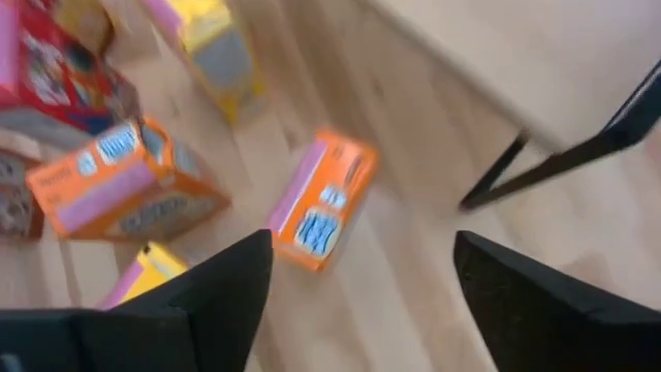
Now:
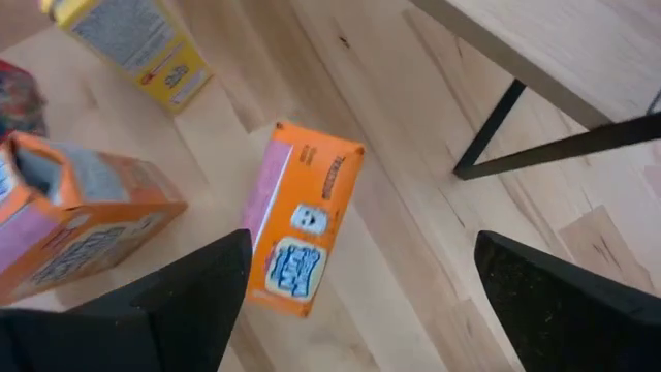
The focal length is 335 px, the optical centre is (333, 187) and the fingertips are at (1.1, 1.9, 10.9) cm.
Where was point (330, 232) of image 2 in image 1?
[347, 209]
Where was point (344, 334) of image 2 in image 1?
[348, 334]
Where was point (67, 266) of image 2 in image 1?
[142, 223]
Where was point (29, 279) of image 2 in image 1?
[120, 222]
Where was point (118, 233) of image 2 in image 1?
[181, 207]
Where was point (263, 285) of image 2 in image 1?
[292, 240]
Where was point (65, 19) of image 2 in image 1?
[190, 45]
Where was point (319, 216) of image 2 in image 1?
[340, 196]
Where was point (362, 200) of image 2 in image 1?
[378, 222]
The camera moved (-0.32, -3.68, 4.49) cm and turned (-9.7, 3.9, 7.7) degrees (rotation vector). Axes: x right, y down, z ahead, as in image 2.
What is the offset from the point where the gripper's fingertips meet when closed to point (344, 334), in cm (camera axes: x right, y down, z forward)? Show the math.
In image 1: (348, 334)
Lens distortion: small
Corrected for the turn = (348, 334) rotated by (9.7, -3.9, -7.7) degrees = (340, 269)
Parallax in y = 269 - 334 = -65 px
Pixels from centre = 269 - 187 = 82 px
Depth = (focal length × move down - pixels from centre × move ahead) / parallax = (335 × (-3.68) - 82 × 4.49) / (-65) = (-1232.8 - 368.18) / (-65) = -1600.98 / (-65) = 24.6 cm
Right of the camera = (x - centre x) × depth / focal length = (344 - 333) × 24.6 / 335 = 0.8 cm
Down from the camera = (y - centre y) × depth / focal length = (334 - 187) × 24.6 / 335 = 10.8 cm
From the fingertips = (right, down, depth) - fingertips = (0.8, 10.8, 24.6) - (1.1, 1.9, 10.9) = (-0.3, 8.9, 13.7) cm
Between the fingers? no
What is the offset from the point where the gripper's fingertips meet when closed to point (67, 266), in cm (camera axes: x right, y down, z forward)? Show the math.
In image 1: (142, 223)
Lens distortion: small
Corrected for the turn = (142, 223) rotated by (9.7, -3.9, -7.7) degrees = (116, 194)
Parallax in y = 194 - 266 = -72 px
Pixels from centre = 194 - 187 = 7 px
Depth = (focal length × move down - pixels from centre × move ahead) / parallax = (335 × (-3.68) - 7 × 4.49) / (-72) = (-1232.8 - 31.43) / (-72) = -1264.23 / (-72) = 17.6 cm
Right of the camera ≈ -14.2 cm
Down from the camera ≈ 4.1 cm
From the fingertips = (right, down, depth) - fingertips = (-14.2, 4.1, 17.6) - (1.1, 1.9, 10.9) = (-15.3, 2.2, 6.7) cm
Between the fingers? no
